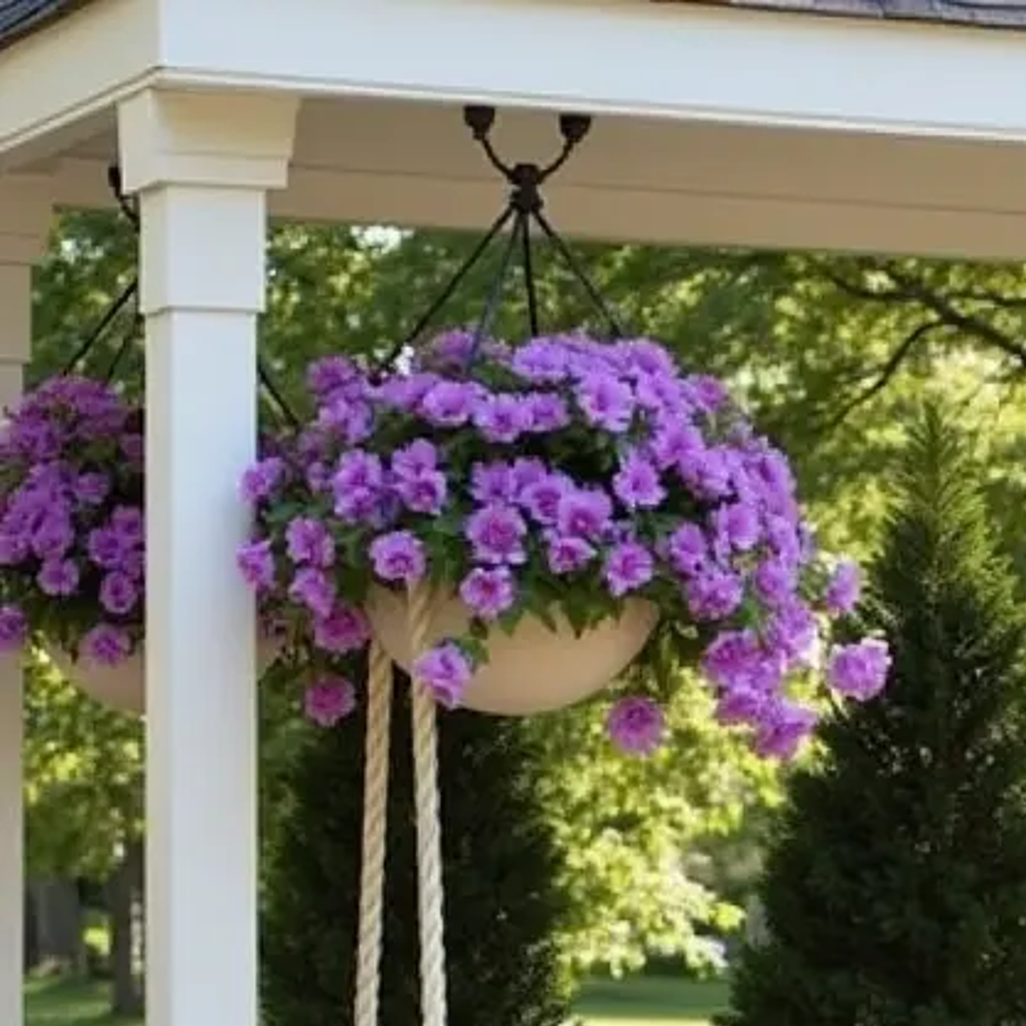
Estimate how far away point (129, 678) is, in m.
5.340
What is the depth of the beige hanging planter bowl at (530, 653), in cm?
476.6
